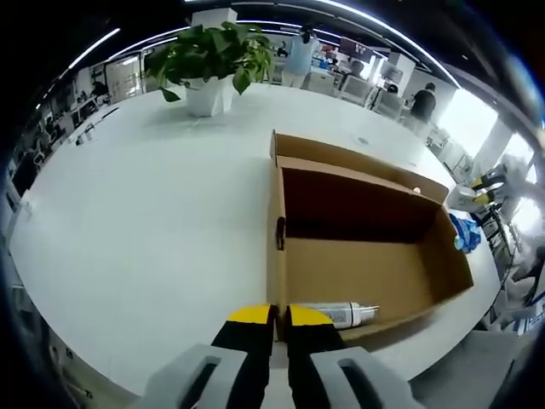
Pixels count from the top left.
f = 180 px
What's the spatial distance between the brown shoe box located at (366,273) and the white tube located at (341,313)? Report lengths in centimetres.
8.5
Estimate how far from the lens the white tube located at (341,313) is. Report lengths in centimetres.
15.9
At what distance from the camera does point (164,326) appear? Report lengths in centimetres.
14.4
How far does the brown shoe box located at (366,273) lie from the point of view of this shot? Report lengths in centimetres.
21.9
